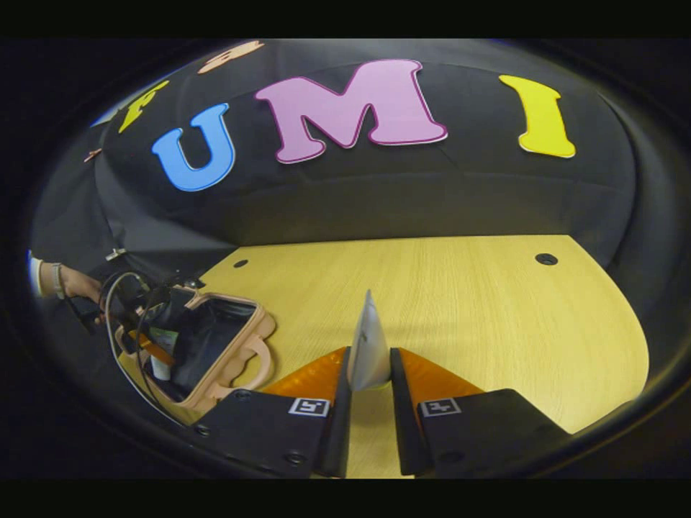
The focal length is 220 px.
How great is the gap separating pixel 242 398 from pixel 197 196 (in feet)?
2.47

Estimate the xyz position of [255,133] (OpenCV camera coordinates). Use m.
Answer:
(-0.237, -0.363, 0.408)

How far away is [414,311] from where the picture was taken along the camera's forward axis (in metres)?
0.35

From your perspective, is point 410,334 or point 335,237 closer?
point 410,334

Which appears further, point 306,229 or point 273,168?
point 306,229

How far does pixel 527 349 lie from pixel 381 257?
0.41 meters

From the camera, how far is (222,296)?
15.77 inches

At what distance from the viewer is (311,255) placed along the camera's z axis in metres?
0.62

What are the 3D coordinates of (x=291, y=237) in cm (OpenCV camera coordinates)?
(-17.6, -8.0, 68.9)

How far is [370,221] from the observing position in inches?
22.68

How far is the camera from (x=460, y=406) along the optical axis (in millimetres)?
54

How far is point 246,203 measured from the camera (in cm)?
59.8

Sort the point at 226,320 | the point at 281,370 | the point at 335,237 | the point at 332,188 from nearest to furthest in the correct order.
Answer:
the point at 281,370, the point at 226,320, the point at 332,188, the point at 335,237

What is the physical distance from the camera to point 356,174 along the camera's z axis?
47.2cm

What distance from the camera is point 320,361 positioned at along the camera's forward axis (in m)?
0.12

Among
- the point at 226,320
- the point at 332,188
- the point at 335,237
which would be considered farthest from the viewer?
the point at 335,237

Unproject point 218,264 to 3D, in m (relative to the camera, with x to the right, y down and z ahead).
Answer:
(-0.503, 0.012, 0.743)

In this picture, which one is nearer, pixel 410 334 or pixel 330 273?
pixel 410 334

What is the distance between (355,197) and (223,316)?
17.69 inches

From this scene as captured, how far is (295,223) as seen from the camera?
2.088 ft

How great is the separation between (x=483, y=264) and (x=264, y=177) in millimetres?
600

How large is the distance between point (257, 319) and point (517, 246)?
0.65 m

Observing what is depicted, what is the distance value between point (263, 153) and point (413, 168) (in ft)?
1.21
